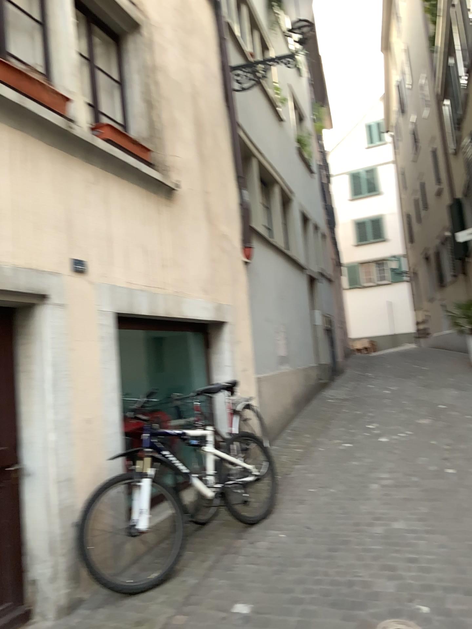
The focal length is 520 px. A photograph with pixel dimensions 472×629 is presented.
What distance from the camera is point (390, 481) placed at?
14.1 feet

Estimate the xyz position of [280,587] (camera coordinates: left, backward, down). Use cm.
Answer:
(-23, -281, 148)

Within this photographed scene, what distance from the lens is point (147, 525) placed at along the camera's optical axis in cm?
343

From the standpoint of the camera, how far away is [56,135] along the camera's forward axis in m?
3.10

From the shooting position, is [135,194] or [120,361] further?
[120,361]

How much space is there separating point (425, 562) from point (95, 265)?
104 inches

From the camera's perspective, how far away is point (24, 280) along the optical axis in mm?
2811

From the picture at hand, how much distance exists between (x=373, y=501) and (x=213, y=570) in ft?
4.69

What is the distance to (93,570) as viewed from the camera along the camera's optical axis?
9.74 ft

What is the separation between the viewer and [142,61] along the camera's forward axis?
445 centimetres

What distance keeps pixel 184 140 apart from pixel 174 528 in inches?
127

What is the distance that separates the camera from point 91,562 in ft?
9.77

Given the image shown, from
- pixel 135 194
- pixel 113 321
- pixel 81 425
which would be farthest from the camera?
pixel 135 194

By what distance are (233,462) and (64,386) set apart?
1.39m

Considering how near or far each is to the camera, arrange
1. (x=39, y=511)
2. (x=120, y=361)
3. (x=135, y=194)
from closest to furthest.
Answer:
(x=39, y=511) → (x=135, y=194) → (x=120, y=361)

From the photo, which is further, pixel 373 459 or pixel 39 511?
pixel 373 459

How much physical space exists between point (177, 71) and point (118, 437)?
3.31 metres

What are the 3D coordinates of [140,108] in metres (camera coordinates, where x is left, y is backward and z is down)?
(0.80, -4.30, -1.69)

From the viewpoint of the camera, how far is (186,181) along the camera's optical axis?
4.61m

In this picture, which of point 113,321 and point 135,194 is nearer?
point 113,321

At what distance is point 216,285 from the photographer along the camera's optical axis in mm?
4930

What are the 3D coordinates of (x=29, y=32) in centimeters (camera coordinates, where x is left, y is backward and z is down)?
(134, -336, -181)

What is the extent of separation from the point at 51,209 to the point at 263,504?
8.39ft
